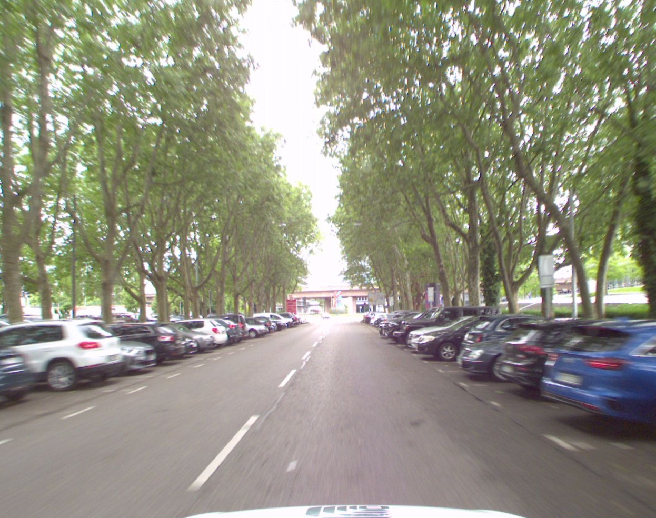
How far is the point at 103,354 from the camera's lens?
39.6 feet

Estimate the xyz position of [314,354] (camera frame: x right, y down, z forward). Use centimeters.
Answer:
(-47, 356, 1896)

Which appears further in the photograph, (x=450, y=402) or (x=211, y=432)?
(x=450, y=402)

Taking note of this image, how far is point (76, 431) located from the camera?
7118mm

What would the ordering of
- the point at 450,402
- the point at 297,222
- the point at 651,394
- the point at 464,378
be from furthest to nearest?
the point at 297,222 > the point at 464,378 > the point at 450,402 > the point at 651,394

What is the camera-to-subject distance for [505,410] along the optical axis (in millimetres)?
7742

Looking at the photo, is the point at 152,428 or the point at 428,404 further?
the point at 428,404

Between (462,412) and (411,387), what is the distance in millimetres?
2724

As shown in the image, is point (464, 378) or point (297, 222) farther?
point (297, 222)

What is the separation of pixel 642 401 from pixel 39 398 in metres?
11.2

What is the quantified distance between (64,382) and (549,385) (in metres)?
10.4

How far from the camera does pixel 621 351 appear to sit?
19.9 feet

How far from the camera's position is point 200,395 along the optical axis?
9.90m

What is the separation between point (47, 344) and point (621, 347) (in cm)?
1160

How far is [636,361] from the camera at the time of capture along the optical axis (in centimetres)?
595

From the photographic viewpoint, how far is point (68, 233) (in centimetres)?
4115

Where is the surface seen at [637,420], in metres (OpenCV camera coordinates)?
(3.72, 1.91, 5.84)

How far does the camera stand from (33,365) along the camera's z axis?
456 inches

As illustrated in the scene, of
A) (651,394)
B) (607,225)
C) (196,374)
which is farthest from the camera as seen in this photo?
(607,225)

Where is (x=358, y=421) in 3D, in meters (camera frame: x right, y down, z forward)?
(0.45, 2.31, 7.10)

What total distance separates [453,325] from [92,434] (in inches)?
557

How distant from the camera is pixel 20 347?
1181 centimetres

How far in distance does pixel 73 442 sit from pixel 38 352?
20.7 ft
